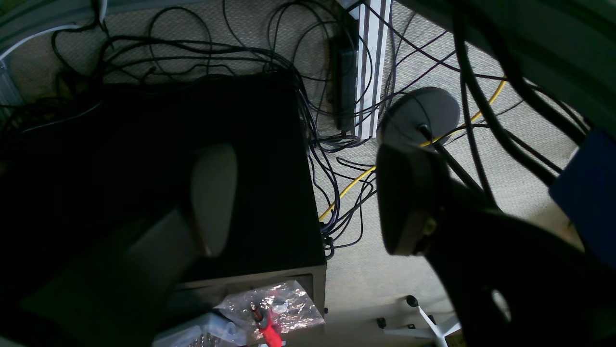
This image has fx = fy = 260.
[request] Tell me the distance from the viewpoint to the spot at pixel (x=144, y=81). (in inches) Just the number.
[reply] 25.1
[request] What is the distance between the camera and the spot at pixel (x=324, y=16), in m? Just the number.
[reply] 0.600
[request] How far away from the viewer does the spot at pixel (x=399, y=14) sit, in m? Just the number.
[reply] 0.623
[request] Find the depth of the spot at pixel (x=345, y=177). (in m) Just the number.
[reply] 0.903
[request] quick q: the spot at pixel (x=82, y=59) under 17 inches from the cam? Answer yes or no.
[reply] no
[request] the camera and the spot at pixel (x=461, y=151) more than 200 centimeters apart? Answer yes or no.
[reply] no
